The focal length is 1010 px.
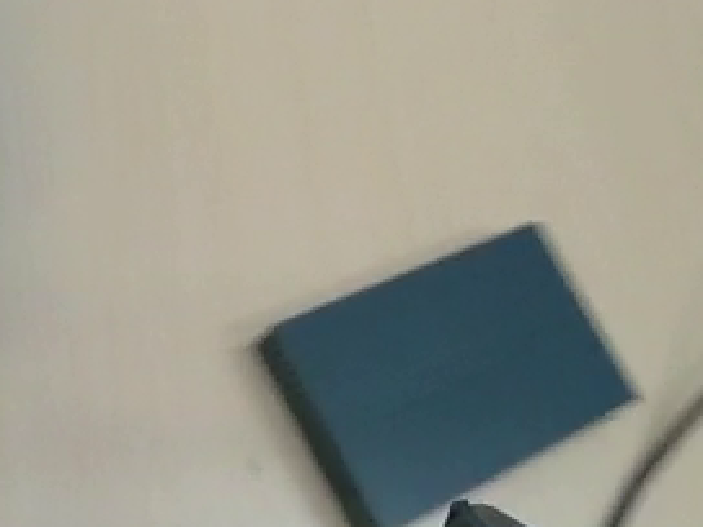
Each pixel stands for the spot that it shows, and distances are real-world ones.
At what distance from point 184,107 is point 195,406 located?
0.484 ft

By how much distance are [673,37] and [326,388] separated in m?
0.364

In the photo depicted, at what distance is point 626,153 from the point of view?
59.5 cm

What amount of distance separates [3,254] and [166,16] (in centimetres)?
15.5

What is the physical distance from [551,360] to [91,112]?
0.236 meters

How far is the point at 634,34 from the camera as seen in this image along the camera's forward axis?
0.644 m

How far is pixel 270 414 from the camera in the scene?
42.6 centimetres

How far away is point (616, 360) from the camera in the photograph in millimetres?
490

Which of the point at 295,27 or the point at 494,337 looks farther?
the point at 295,27

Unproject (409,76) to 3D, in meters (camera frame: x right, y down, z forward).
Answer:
(0.028, -0.095, 0.550)

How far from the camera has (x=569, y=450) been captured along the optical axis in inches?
19.16

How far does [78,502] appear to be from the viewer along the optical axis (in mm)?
373

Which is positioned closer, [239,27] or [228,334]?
[228,334]

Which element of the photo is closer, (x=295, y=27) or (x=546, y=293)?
(x=546, y=293)

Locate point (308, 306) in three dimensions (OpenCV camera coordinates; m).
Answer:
(-0.020, 0.020, 0.459)

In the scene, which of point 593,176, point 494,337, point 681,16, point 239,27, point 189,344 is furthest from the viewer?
point 681,16

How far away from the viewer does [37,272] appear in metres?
0.409

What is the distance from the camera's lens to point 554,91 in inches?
23.29

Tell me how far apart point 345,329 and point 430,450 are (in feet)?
0.204

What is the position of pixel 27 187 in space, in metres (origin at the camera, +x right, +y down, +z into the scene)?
(-0.138, -0.033, 0.425)

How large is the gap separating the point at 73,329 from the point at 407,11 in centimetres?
26.9

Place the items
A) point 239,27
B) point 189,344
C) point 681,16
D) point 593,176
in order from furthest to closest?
point 681,16
point 593,176
point 239,27
point 189,344

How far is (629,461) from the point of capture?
0.499 metres
